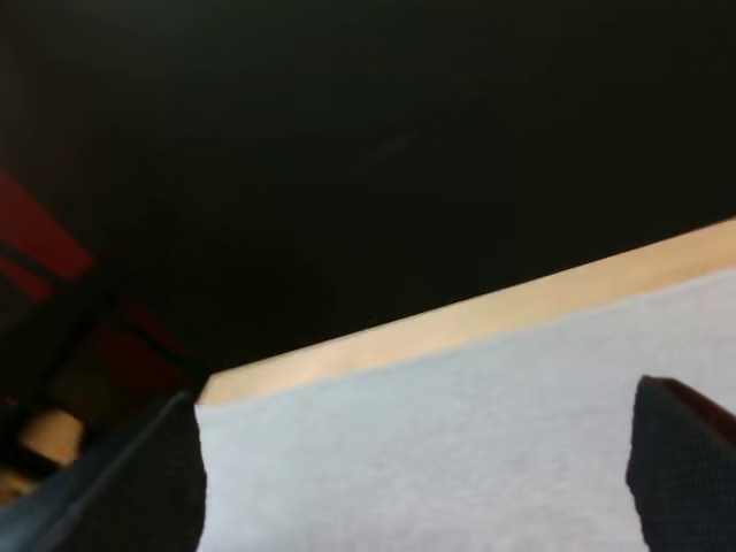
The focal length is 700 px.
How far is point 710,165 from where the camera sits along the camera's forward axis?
0.563 metres

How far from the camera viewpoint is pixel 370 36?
59.4cm

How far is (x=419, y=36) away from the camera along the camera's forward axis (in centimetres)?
58.5

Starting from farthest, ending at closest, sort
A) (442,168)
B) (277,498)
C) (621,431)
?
(442,168), (277,498), (621,431)

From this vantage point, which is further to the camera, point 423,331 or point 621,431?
point 423,331

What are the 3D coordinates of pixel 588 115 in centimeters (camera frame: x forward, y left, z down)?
(58.1, -17.5, -14.1)

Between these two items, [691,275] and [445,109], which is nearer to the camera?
[691,275]

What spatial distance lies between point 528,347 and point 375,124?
1.002 ft

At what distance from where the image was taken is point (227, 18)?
24.26 inches

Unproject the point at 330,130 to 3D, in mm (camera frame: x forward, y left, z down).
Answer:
(669, 44, -149)

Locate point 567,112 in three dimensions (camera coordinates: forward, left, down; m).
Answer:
(0.585, -0.159, -0.145)

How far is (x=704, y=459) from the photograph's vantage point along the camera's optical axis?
0.277ft

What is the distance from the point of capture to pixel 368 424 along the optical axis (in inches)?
19.17

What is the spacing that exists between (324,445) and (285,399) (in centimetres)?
9.0

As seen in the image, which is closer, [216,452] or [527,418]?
[527,418]

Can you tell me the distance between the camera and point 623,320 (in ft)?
1.275

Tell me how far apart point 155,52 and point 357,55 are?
201mm

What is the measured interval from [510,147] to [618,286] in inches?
9.64

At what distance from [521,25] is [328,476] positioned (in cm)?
37.8

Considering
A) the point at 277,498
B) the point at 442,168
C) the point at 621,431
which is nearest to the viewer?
the point at 621,431

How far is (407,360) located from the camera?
0.502m

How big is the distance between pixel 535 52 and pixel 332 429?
341mm

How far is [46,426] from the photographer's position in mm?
1152
